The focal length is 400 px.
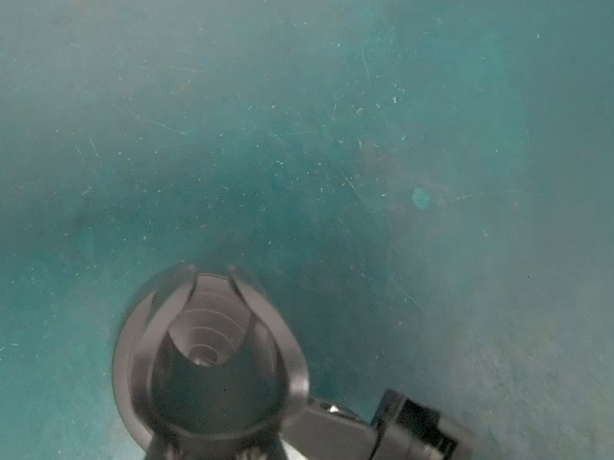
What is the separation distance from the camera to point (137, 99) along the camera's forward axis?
27.2 centimetres

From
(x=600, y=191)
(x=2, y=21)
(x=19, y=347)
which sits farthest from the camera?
(x=600, y=191)

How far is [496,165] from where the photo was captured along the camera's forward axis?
32.3 centimetres

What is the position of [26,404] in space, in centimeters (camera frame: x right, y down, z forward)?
(-17.9, 10.7, 22.4)

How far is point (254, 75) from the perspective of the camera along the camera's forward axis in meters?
0.295

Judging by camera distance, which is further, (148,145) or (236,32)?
(236,32)

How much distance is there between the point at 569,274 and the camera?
0.320 m

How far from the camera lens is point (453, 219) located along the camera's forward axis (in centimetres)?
31.0

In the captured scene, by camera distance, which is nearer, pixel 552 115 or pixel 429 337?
pixel 429 337

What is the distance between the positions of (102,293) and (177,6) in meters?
0.211

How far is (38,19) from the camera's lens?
0.863 feet

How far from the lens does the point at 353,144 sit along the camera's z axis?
303mm

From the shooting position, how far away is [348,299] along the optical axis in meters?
0.284

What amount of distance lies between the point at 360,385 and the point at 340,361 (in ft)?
0.060

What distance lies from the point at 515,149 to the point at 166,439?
1.050 ft

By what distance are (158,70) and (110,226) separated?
11.6 cm

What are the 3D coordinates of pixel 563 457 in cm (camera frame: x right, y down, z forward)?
(15.3, 13.3, 29.8)
